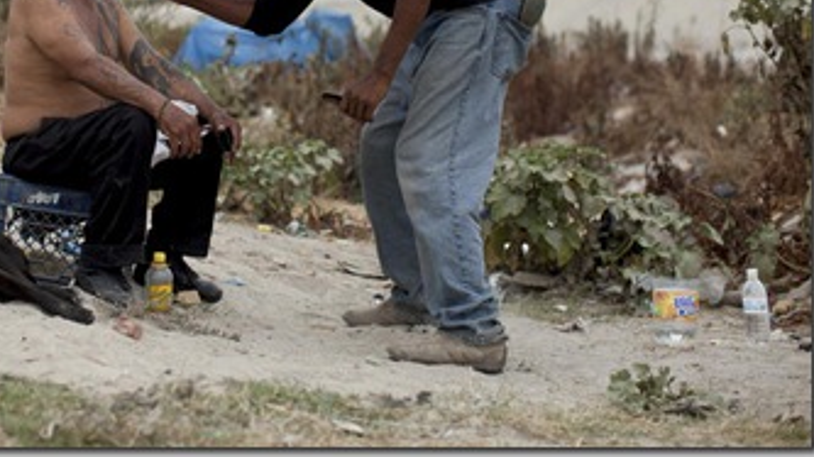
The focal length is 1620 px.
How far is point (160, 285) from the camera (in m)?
6.40
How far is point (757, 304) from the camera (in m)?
7.01
